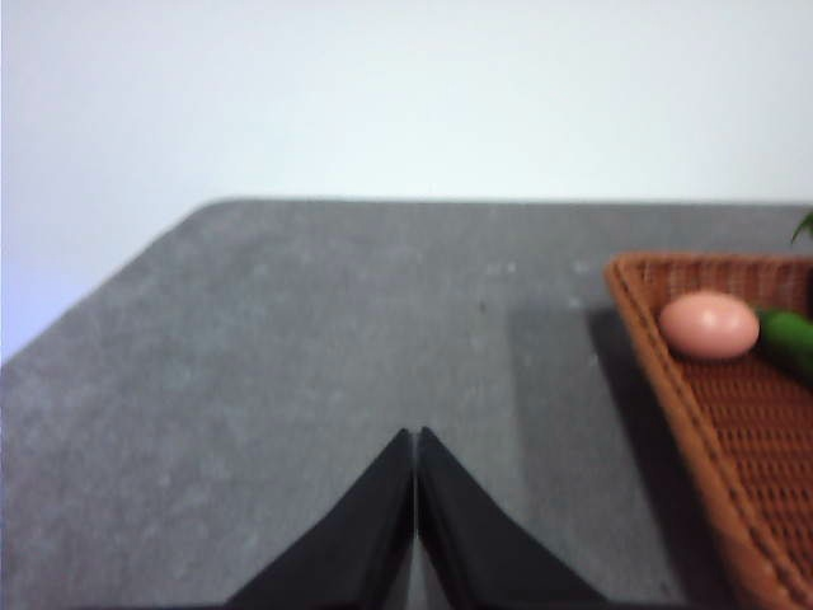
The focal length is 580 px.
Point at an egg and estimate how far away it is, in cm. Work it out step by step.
Pixel: (706, 324)
Edge pixels: (709, 291), (709, 359)
Apparent size = 359 − 291 = 68 px
Actual size ≈ 4.5 cm
Distance from the camera = focal length × actual size ÷ apparent size = 580 × 4.5 ÷ 68 = 38.4 cm
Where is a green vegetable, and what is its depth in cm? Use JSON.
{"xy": [785, 331], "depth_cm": 36.5}
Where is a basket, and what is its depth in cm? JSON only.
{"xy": [738, 416], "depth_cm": 33.5}
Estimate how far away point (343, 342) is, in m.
0.434
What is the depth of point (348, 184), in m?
0.734
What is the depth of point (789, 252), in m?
0.577
